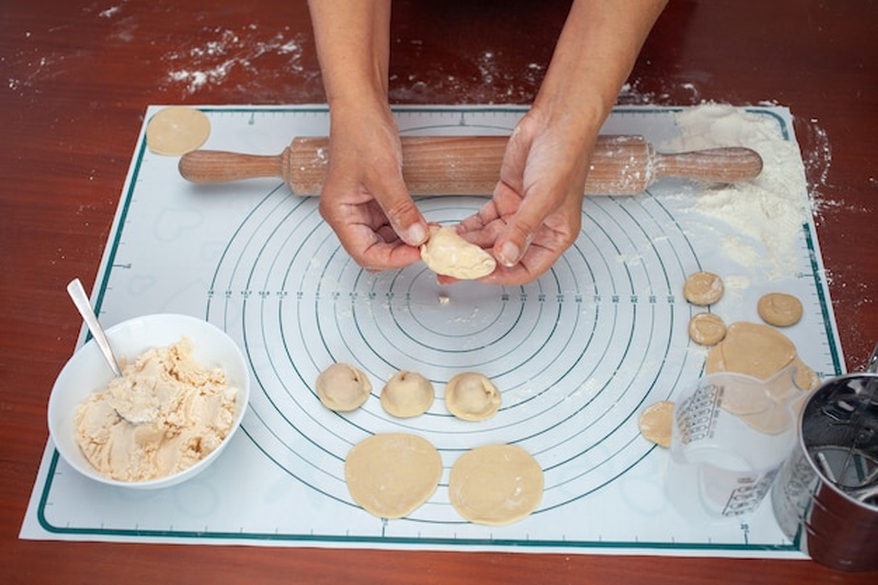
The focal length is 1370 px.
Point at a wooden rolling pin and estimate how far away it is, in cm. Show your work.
Location: (478, 166)
Edges: (180, 166), (760, 166)
Apparent size = 760 − 180 = 580 px
True size ≈ 41.8 cm
Depth = focal length × true size / apparent size = 1370 × 41.8 / 580 = 98.7 cm
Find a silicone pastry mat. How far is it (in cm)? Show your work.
Location: (403, 320)
Edges: (83, 337), (840, 354)
Apparent size = √((840 − 83)² + (354 − 337)²) = 757 px
True size ≈ 51.6 cm
Depth = focal length × true size / apparent size = 1370 × 51.6 / 757 = 93.4 cm
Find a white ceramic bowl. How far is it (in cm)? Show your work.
Location: (129, 348)
Edges: (49, 424), (234, 343)
Apparent size = √((234 − 49)² + (424 − 343)²) = 202 px
True size ≈ 13.0 cm
Depth = focal length × true size / apparent size = 1370 × 13.0 / 202 = 88.2 cm
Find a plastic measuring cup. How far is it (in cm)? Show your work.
Location: (730, 444)
Edges: (686, 516), (790, 366)
Apparent size = √((790 − 686)² + (516 − 366)²) = 183 px
True size ≈ 11.3 cm
Depth = focal length × true size / apparent size = 1370 × 11.3 / 183 = 84.6 cm
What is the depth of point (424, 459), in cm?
87.4
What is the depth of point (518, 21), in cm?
114.9
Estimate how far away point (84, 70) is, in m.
1.126
